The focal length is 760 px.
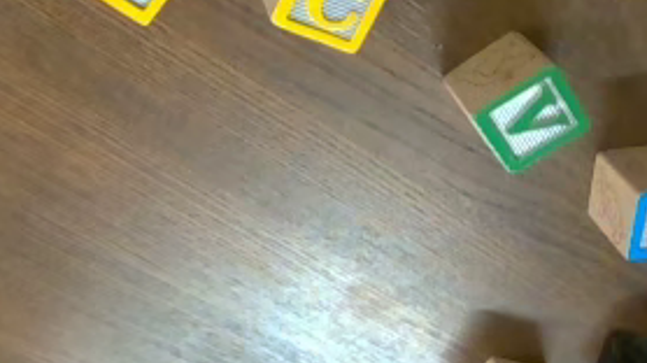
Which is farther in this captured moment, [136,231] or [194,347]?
[194,347]

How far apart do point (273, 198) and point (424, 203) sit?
0.060 metres

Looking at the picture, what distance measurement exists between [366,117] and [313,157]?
0.025 metres

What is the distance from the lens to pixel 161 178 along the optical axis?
287 mm

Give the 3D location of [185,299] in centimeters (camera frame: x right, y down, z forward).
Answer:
(-5.9, 5.0, 32.1)

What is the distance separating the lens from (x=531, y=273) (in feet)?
1.120

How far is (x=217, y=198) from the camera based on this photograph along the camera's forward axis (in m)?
0.296

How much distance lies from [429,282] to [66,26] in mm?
184

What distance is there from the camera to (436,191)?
0.311 meters

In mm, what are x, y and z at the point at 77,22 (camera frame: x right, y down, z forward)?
(-84, -55, 247)

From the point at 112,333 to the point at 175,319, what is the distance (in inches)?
1.13

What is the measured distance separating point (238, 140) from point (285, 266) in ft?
0.209

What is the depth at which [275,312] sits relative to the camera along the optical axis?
0.332 m

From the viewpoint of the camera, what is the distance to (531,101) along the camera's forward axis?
260 mm

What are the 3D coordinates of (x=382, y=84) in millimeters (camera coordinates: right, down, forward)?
(20, -35, 281)

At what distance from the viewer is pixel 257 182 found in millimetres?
295

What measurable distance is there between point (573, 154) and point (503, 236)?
4.3 centimetres

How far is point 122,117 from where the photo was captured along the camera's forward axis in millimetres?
269

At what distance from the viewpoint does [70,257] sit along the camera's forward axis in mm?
299

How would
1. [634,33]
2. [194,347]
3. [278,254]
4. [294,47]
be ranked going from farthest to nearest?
[194,347], [278,254], [634,33], [294,47]

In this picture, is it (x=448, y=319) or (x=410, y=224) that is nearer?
(x=410, y=224)

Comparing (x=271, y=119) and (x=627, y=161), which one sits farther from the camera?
(x=627, y=161)

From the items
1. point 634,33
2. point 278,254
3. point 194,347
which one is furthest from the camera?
point 194,347
